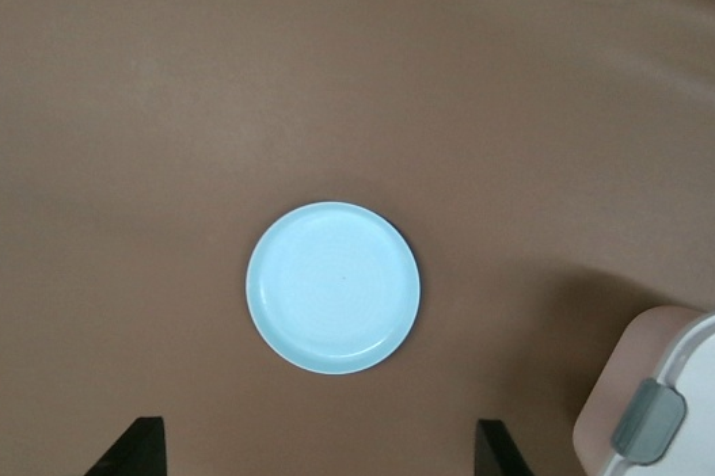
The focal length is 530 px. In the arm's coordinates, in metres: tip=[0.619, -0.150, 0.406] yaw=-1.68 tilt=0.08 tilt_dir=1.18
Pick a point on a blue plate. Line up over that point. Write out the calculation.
Blue plate: at (331, 285)
Going straight down, the gripper lands at: (373, 282)
Error right in the image: about -0.046 m
Error up in the image: about -0.002 m
Image right, in the arm's axes = (cos(yaw), sin(yaw)) = (cos(-1.68), sin(-1.68)) = (-0.109, -0.994)
Image up, in the arm's axes = (-sin(yaw), cos(yaw)) = (0.994, -0.109)
Move = error right * image right + error up * image up = -0.046 * (-0.109, -0.994) + (-0.002) * (0.994, -0.109) = (0.003, 0.046) m
Target = tip + move = (0.619, -0.150) + (0.003, 0.046) = (0.622, -0.104) m
Distance to move = sqrt(0.003^2 + 0.046^2) = 0.046 m
Lined up before the move (within 0.02 m)? 0.046 >= 0.02, so no
